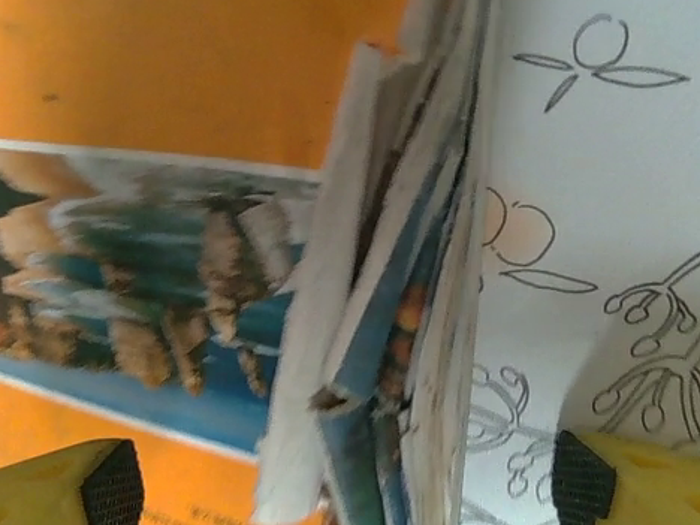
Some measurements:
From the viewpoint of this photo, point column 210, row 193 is 4 inches away.
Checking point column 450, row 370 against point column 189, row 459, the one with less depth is point column 450, row 370.
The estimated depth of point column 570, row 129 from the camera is 3 inches.
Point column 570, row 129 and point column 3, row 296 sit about 4 inches from each other.
